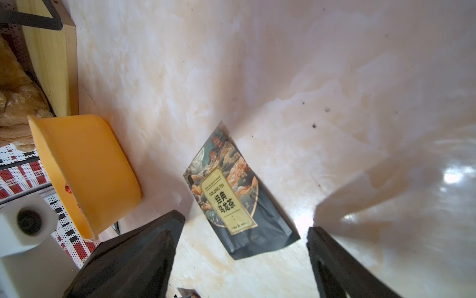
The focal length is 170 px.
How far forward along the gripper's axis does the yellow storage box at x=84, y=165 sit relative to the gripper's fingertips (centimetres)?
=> 9.4 cm
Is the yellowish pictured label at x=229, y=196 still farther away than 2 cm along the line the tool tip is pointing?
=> yes
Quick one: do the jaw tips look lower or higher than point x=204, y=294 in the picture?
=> higher
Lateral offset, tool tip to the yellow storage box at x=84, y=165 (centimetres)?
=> 17.4 cm to the left
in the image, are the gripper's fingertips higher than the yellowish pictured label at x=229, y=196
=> no
